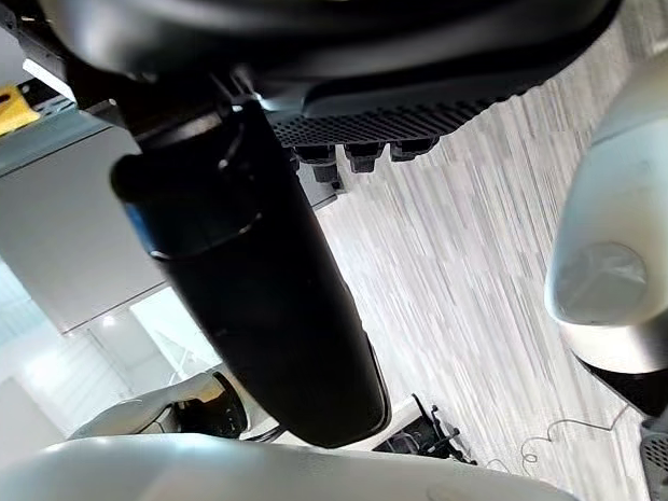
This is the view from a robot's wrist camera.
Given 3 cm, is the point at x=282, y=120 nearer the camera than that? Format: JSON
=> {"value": false}
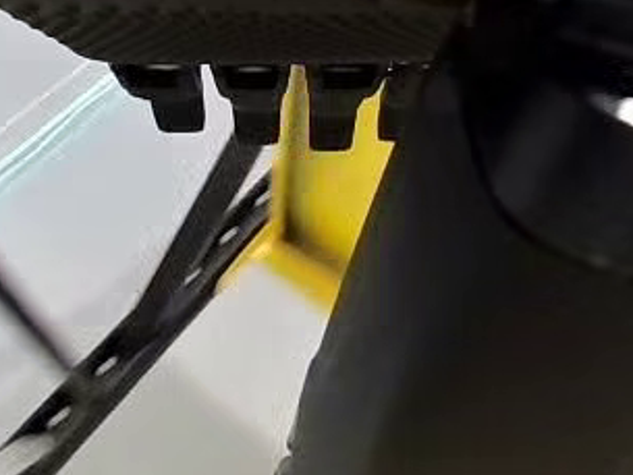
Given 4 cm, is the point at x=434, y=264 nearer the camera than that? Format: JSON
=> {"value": false}
